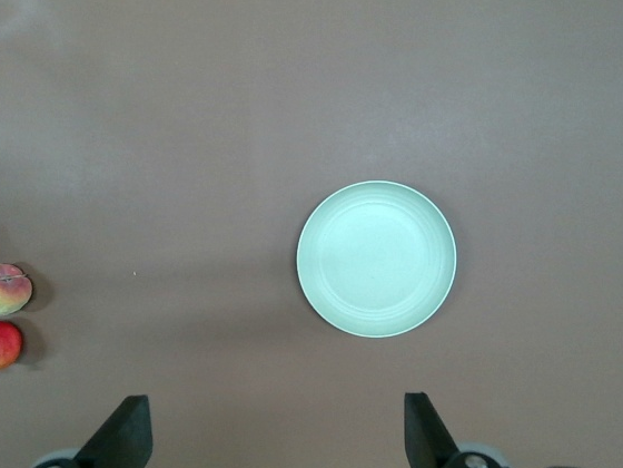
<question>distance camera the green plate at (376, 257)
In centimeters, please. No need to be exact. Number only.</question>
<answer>63</answer>
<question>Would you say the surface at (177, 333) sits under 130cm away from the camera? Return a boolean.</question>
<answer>True</answer>
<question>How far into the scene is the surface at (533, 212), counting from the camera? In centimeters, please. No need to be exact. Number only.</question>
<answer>62</answer>
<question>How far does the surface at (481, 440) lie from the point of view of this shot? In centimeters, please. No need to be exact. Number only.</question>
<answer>65</answer>
